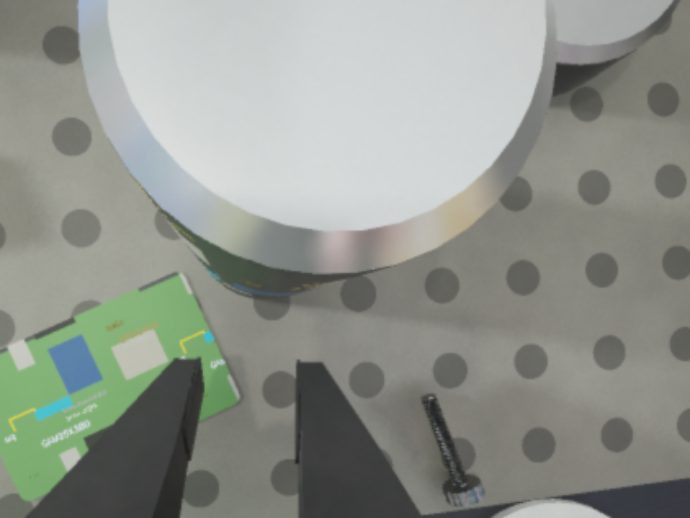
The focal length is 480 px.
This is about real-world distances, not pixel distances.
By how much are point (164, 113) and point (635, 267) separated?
8.43 inches

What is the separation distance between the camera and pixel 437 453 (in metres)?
0.187

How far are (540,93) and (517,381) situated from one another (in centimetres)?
16.2

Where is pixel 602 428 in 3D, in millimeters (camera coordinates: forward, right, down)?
(203, 102, 70)

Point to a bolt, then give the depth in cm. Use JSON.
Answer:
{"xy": [457, 482], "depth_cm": 17.8}

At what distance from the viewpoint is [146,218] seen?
0.173 metres

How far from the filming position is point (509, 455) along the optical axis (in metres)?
0.194

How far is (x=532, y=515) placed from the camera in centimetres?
18.9

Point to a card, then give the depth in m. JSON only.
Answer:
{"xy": [90, 378], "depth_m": 0.161}

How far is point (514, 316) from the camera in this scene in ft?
0.657

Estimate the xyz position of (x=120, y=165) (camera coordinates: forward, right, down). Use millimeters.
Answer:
(173, -83, -34)

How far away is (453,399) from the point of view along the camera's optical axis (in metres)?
0.191

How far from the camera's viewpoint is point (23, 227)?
163 mm

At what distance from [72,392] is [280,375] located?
0.249 ft

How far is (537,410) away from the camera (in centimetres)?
19.8

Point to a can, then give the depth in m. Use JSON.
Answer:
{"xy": [318, 82], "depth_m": 0.051}
